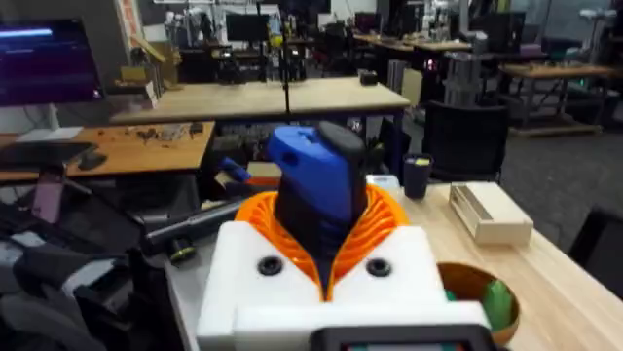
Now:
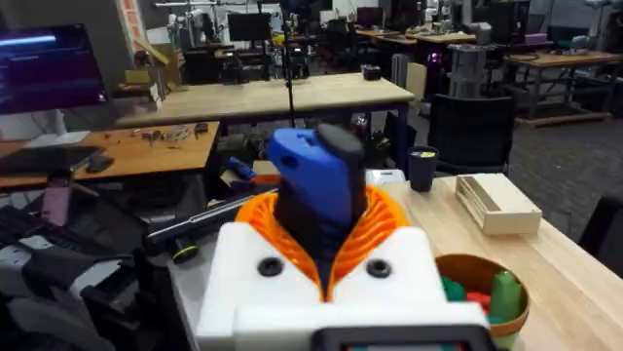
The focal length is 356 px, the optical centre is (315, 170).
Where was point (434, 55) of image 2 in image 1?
[430, 62]
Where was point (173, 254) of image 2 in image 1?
[171, 255]
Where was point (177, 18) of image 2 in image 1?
[175, 15]
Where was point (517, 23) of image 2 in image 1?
[512, 34]
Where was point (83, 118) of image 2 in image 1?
[77, 114]
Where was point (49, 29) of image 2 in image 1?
[45, 23]
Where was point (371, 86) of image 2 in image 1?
[367, 91]
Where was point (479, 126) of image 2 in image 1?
[473, 134]
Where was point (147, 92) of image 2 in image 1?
[143, 89]
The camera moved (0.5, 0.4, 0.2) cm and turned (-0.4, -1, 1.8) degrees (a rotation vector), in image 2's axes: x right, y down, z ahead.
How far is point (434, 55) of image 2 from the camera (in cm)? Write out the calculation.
Match in image 1: (430, 62)
Lens distortion: small
Without the rotation = (430, 62) rotated by (0.4, 1, -1.8) degrees = (434, 55)
Shift in x = 434 − 434 = 0 px, too small to triangulate
Depth ≈ 415.6 cm
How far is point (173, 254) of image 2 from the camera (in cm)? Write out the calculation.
Match in image 1: (171, 255)
Lens distortion: small
Without the rotation = (171, 255) rotated by (0.4, 1, -1.8) degrees = (181, 256)
Shift in x = 181 − 173 = 8 px, too small to triangulate
Depth ≈ 27.6 cm
